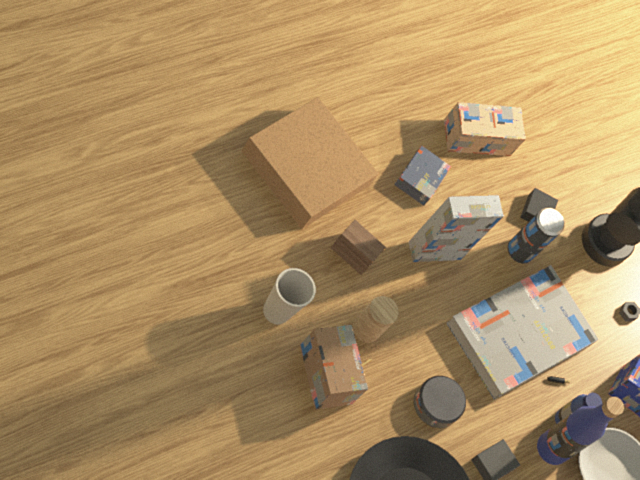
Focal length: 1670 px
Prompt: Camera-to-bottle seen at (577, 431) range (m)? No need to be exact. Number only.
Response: 2.7

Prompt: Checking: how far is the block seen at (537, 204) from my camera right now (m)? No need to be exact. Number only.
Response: 3.0

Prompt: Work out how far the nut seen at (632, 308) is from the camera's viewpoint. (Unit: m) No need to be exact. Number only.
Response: 3.0

